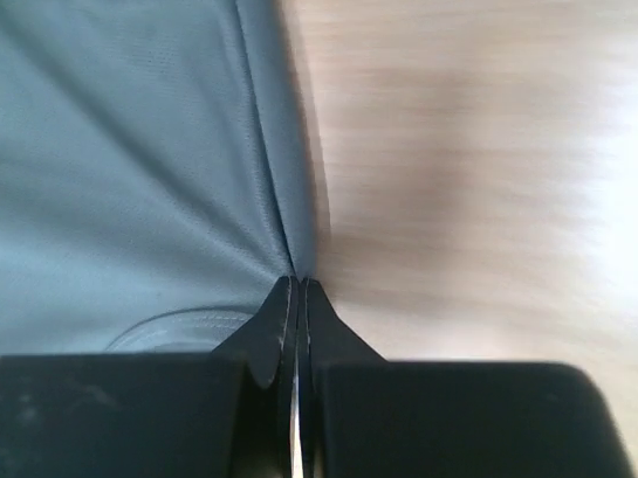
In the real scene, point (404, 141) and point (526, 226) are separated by 0.04 m, point to point.
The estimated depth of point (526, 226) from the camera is 0.12 m.
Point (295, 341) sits 0.09 m from the camera.
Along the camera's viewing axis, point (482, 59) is 0.11 m out.
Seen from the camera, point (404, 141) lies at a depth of 0.12 m.
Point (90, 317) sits 0.19 m from the camera.
